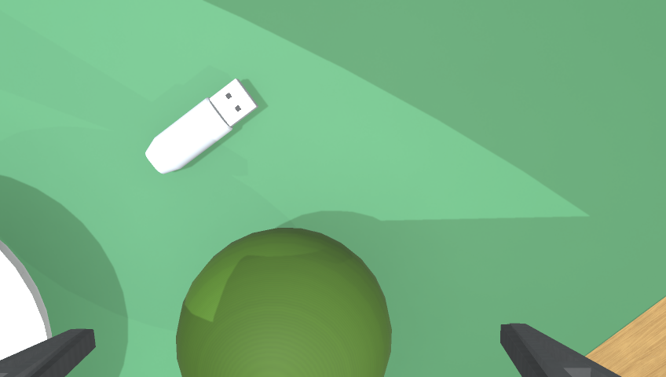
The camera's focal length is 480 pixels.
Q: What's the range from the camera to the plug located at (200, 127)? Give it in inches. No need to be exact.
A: about 7 in
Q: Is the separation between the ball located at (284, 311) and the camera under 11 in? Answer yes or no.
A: yes
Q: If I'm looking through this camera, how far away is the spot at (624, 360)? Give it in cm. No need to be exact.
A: about 107 cm
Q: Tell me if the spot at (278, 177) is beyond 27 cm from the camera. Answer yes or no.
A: no
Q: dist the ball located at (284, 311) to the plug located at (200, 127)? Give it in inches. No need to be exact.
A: about 3 in
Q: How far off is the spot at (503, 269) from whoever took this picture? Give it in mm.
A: about 183 mm
